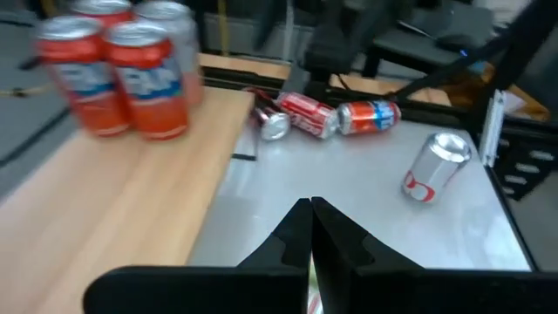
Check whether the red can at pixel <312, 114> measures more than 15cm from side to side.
no
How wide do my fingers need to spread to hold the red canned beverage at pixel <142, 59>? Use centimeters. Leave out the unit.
5.7
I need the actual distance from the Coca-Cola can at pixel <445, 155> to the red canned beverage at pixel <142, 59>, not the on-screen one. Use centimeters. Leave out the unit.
40.7
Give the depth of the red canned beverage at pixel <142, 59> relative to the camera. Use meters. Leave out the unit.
0.266
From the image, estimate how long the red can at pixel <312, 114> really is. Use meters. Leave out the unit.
0.137
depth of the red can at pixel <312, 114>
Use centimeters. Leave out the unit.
55.9
